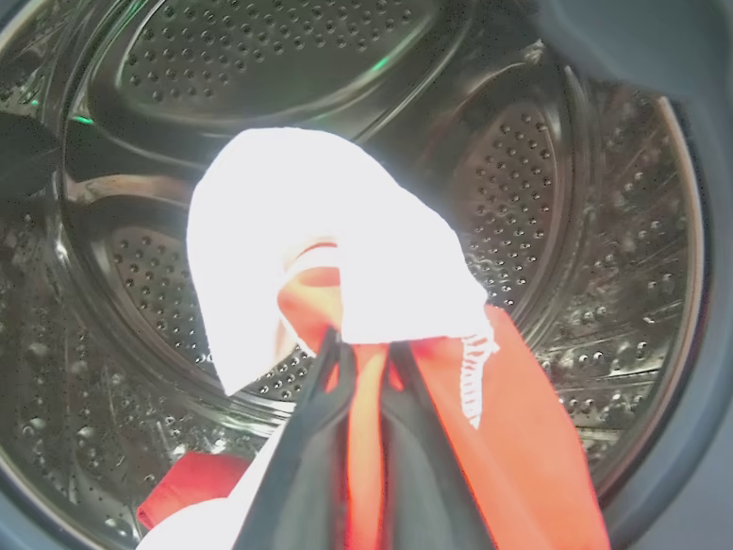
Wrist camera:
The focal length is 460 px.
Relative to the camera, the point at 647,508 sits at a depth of 182 mm.
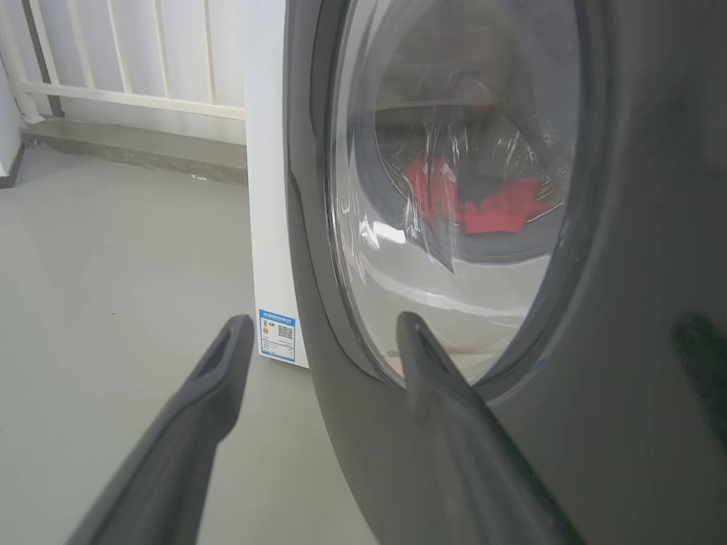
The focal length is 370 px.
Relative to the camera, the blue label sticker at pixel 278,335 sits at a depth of 646 mm.
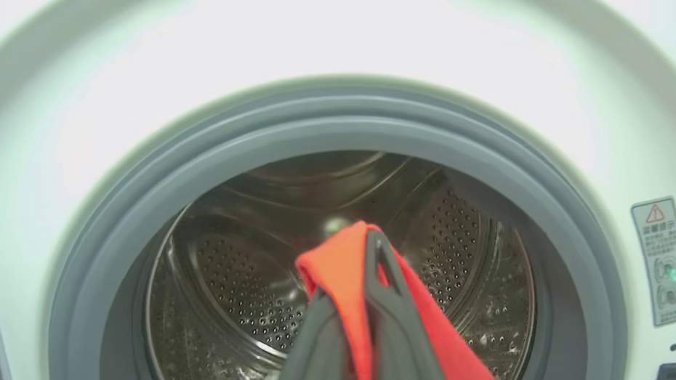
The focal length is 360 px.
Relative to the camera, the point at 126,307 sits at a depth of 220 mm.
